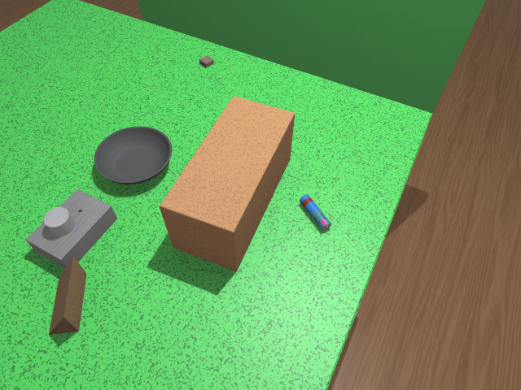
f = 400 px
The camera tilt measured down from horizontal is 53 deg.
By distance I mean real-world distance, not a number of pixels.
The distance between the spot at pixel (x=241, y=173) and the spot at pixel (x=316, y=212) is 11.6 cm.
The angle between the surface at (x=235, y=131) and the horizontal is 0 deg.
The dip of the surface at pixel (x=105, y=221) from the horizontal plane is 90 deg.
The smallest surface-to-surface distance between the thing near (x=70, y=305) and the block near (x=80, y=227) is 0.5 cm.
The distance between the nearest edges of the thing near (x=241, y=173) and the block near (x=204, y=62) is 18.3 cm.
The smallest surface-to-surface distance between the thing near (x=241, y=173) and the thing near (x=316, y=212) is 3.5 cm.
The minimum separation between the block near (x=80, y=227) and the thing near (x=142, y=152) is 3.1 cm.
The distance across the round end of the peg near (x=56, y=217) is 2.6 cm.
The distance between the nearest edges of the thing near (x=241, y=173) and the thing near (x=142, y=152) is 5.7 cm.
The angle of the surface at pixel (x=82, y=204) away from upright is 90 deg.
